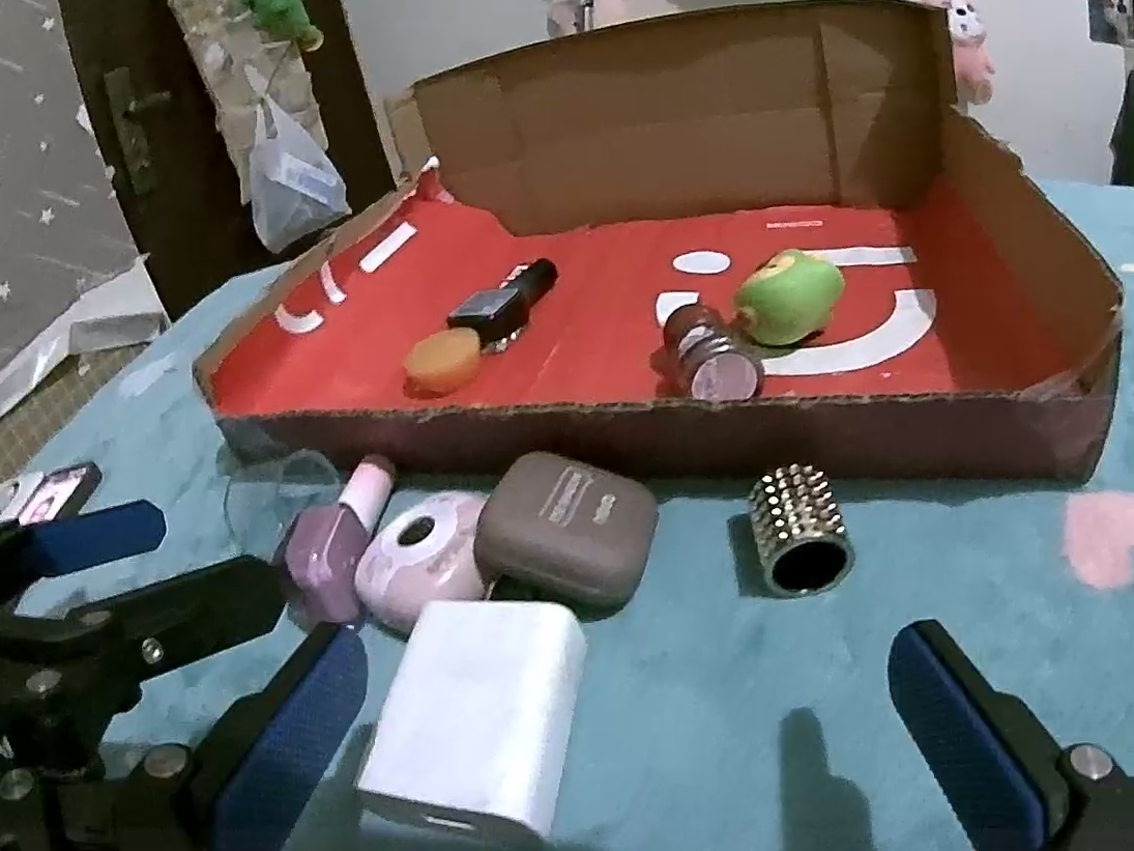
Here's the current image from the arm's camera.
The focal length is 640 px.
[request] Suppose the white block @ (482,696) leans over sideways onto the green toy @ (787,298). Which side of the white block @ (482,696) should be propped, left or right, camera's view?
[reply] right
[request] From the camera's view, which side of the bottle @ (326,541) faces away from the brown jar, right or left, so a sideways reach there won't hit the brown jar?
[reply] left
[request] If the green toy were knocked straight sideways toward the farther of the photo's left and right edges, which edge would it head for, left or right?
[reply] left
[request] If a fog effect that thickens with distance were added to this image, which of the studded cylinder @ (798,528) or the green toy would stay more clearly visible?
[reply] the studded cylinder
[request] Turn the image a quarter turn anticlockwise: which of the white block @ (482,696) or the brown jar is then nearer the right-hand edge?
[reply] the white block
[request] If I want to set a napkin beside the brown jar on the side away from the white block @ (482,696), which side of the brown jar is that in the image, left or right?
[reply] right
